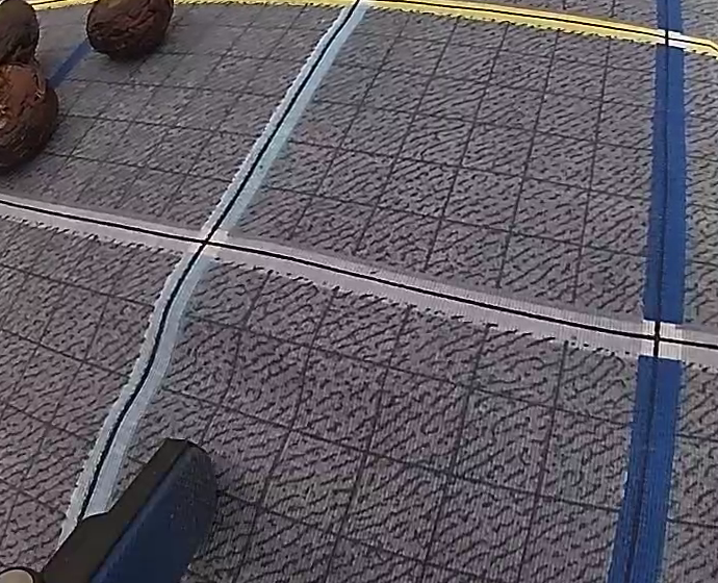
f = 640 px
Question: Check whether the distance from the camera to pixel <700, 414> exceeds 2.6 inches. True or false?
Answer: true

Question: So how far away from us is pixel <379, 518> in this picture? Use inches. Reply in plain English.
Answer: Seen from the camera, pixel <379, 518> lies at a depth of 4.4 inches.

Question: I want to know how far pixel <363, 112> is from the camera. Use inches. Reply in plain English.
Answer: The distance from the camera to pixel <363, 112> is 6.7 inches.

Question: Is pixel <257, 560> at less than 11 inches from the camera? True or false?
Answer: true

